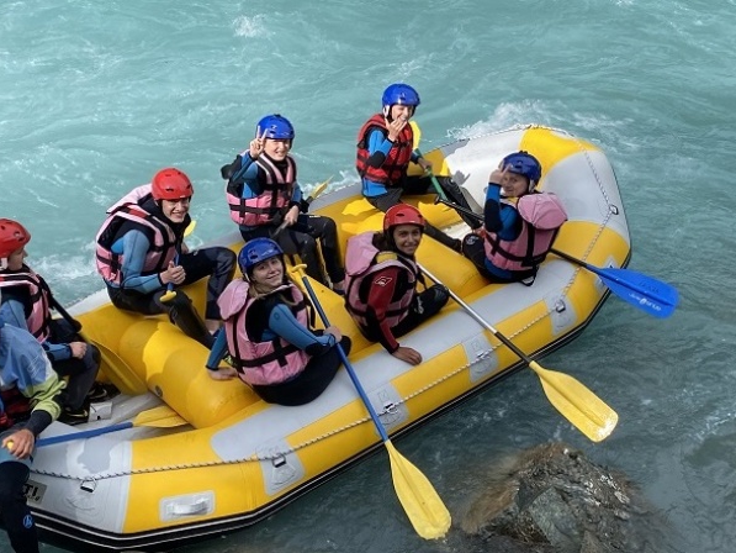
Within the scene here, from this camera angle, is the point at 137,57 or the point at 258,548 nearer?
the point at 258,548

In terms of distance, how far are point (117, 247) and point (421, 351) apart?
5.67ft

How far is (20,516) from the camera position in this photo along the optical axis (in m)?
3.57

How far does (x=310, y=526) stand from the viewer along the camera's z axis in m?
4.52

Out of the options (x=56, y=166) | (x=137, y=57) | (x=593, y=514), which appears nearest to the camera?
(x=593, y=514)

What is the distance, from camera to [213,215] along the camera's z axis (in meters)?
7.62

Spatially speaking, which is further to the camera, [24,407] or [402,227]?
[402,227]

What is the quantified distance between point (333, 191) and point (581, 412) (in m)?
2.34

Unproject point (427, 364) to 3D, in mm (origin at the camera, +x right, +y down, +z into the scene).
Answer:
(319, 478, 4767)

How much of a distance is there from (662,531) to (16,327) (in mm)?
3248

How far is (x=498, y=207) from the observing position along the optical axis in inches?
203

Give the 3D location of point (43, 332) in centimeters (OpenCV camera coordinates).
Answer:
(-157, 27, 417)

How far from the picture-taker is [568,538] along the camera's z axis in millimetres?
4184

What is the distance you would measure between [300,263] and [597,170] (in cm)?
224

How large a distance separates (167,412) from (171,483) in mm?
653

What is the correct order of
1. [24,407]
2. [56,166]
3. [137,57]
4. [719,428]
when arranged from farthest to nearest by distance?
1. [137,57]
2. [56,166]
3. [719,428]
4. [24,407]

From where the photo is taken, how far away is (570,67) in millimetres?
10033

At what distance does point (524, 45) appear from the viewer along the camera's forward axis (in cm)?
1050

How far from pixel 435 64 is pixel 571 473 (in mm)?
6500

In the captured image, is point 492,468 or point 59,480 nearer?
point 59,480

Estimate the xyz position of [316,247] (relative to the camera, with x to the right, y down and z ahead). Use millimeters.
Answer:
(-321, -179, 5405)

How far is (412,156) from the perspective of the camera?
6.17 m

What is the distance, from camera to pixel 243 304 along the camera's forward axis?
4025 mm
